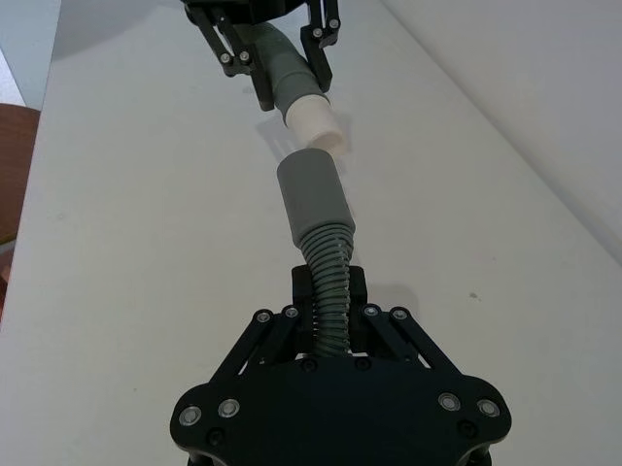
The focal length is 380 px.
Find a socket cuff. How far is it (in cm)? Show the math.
Location: (313, 199)
Edges: (285, 204), (341, 187)
Span in pixels = sqrt((341 - 285)^2 + (204 - 187)^2) = 59 px
Physical span: about 2.7 cm
Depth = focal length * physical span / span in pixels = 380 * 2.7 / 59 = 17.4 cm
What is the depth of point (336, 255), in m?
0.16
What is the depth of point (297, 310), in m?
0.15
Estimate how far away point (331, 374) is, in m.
0.12
